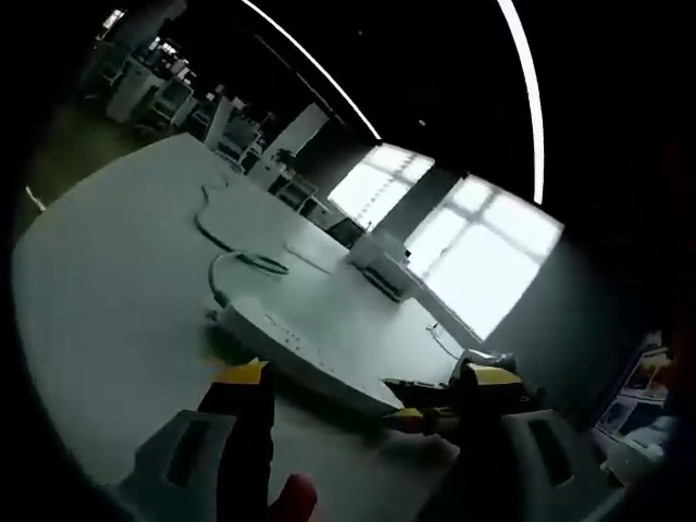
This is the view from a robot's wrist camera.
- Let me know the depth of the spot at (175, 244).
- 22.3 cm or so.
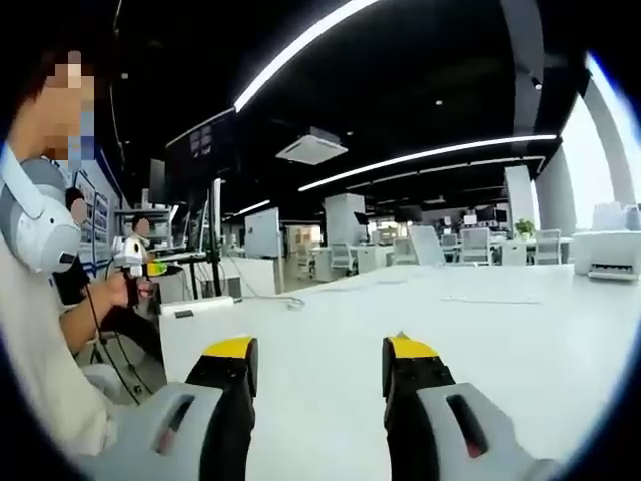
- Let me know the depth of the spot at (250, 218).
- 303.2 cm or so.
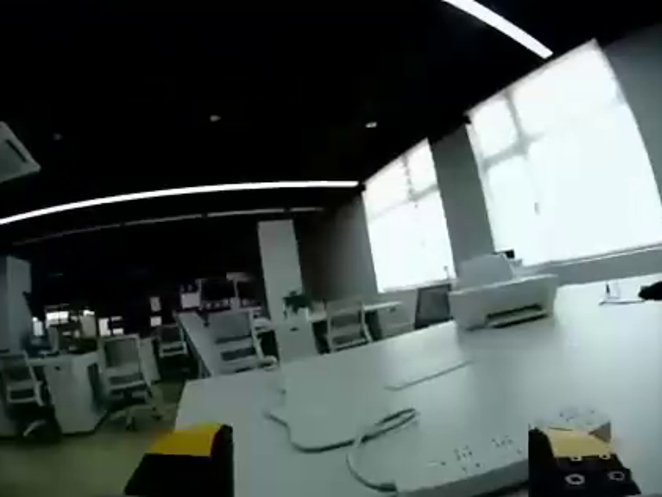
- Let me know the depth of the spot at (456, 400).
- 50.4 cm or so.
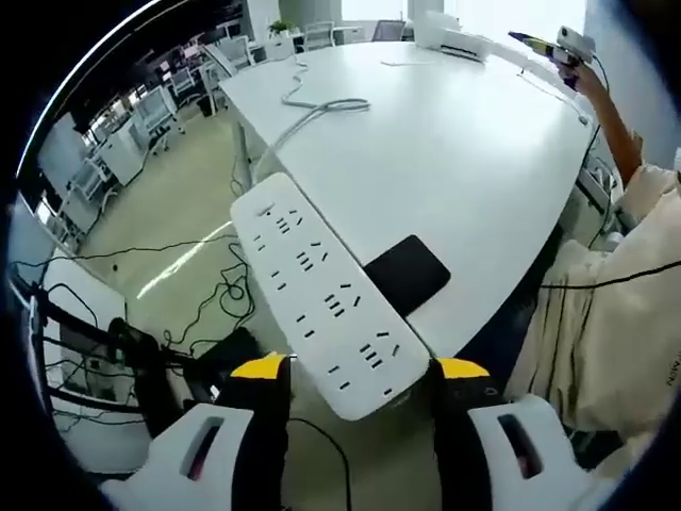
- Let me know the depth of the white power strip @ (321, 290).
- 15.5 cm or so.
